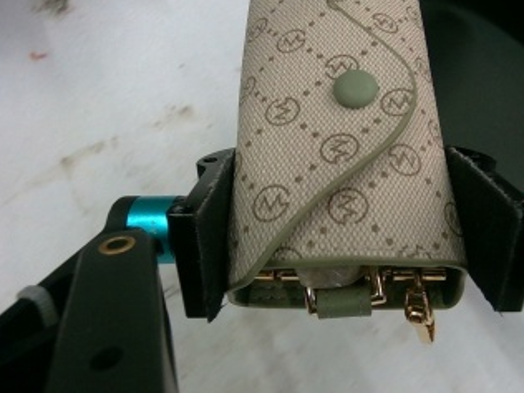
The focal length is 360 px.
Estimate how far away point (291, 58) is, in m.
0.094
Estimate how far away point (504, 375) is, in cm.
14.8
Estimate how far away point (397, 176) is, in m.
0.081
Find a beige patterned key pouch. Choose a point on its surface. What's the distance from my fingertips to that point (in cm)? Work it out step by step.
Where the fingertips would meet: at (341, 214), depth ~ 11.2 cm
Beige patterned key pouch: at (344, 213), depth ~ 7.7 cm
Forward = object depth - fingertip depth = 7.7 - 11.2 = -3.5 cm
Right of the fingertips ~ -0.2 cm
Down from the fingertips ~ -0.2 cm
Distance = sqrt(forward**2 + right**2 + down**2) = sqrt((-3.5)**2 + (-0.2)**2 + (-0.2)**2) = 3.5 cm
